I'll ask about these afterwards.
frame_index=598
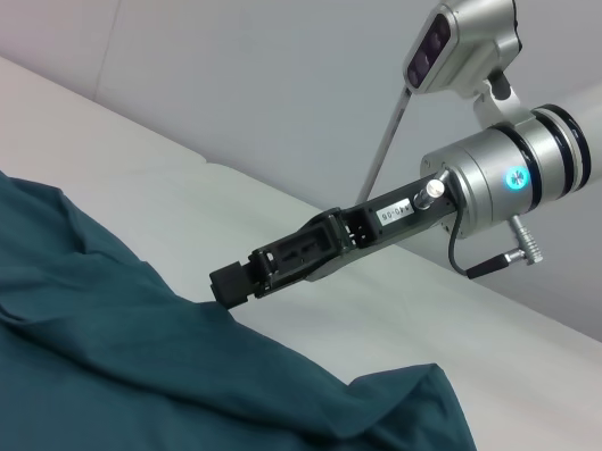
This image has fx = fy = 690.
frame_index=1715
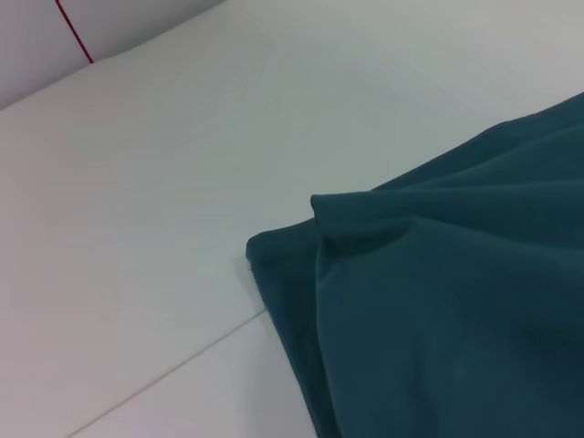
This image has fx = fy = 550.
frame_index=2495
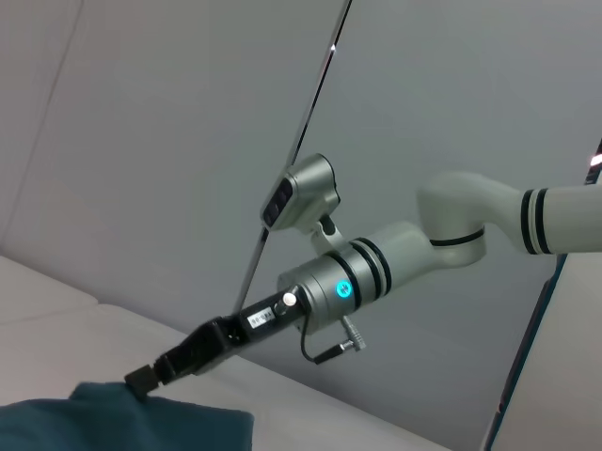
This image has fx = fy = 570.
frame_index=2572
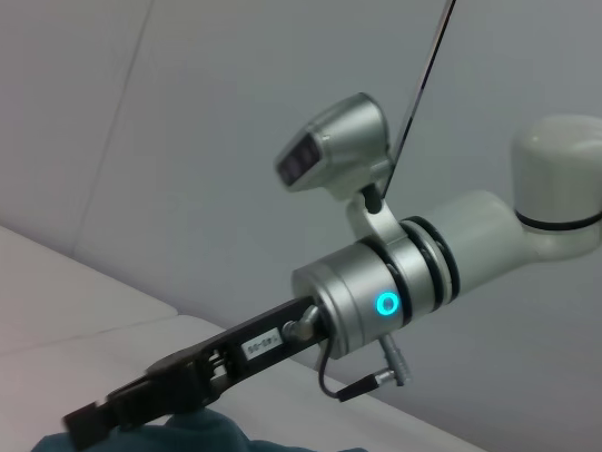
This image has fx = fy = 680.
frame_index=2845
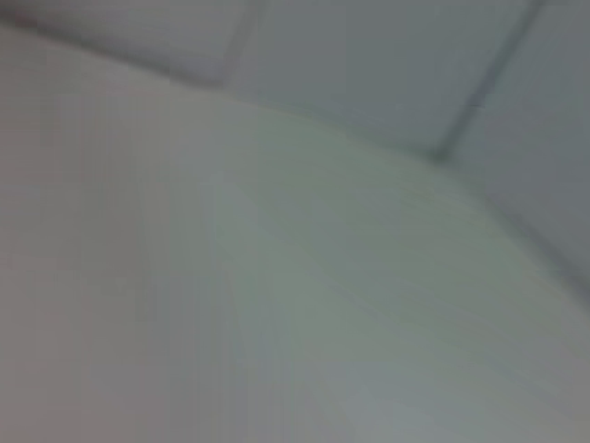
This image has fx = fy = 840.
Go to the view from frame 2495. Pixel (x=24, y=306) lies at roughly 699 mm from the camera.
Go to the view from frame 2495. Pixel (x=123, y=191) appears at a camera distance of 831 mm.
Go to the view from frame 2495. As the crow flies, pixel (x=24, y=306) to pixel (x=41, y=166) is 252 mm.
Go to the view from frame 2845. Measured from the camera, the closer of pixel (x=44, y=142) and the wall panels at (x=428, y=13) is pixel (x=44, y=142).
